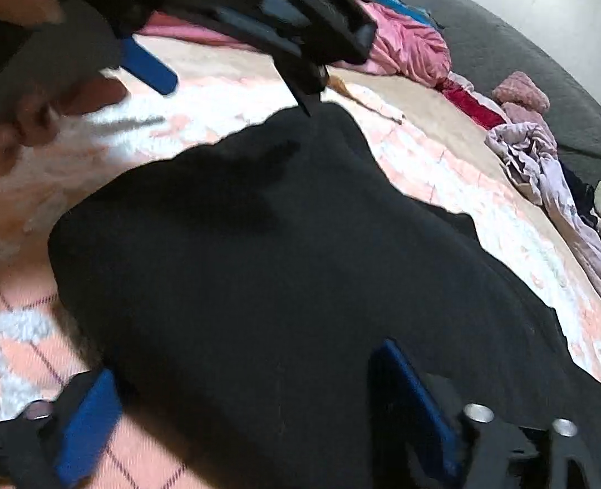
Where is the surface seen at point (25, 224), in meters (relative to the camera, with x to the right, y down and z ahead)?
(-0.113, -0.009, 0.109)

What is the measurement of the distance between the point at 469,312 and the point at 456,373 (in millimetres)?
44

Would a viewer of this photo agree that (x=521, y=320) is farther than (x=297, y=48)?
Yes

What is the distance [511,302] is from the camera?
19.6cm

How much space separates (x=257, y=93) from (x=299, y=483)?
1.089 feet

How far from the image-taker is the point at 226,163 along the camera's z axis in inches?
5.87

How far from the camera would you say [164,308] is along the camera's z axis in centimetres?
9.0

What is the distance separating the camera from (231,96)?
0.934 ft

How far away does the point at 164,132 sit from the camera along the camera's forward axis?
8.02 inches

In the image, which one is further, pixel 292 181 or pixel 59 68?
pixel 292 181

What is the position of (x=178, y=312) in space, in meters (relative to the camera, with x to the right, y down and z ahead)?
(-0.034, 0.019, 0.091)

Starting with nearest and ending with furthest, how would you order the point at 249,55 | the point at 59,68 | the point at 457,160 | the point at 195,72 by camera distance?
the point at 59,68 → the point at 195,72 → the point at 249,55 → the point at 457,160

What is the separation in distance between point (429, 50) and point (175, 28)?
122.0 cm

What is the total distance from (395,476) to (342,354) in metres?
0.045

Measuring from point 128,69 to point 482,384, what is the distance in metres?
0.250

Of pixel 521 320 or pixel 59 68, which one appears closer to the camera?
pixel 59 68

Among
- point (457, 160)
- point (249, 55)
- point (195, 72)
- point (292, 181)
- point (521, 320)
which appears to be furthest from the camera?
point (457, 160)

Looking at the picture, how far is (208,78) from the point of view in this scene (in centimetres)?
30.1

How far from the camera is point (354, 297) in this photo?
0.428ft

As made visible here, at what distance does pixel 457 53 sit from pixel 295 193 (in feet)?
6.281

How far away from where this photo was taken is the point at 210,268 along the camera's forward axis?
0.350 ft

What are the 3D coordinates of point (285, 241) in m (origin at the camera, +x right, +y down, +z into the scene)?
(-0.006, -0.001, 0.131)

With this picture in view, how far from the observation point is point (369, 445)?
90mm
